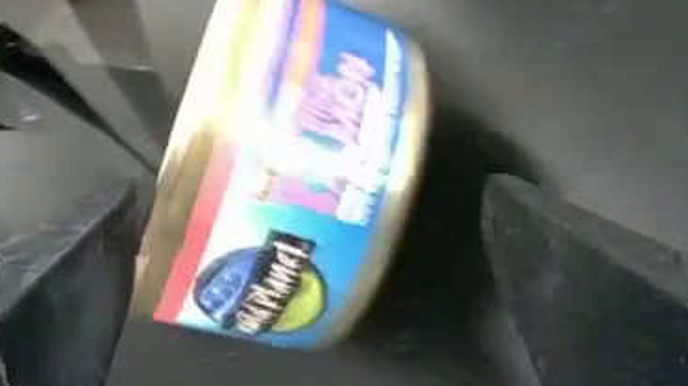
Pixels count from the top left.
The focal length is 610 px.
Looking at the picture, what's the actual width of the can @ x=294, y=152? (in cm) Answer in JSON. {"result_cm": 4.9}
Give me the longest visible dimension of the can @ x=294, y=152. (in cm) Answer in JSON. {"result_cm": 7.5}
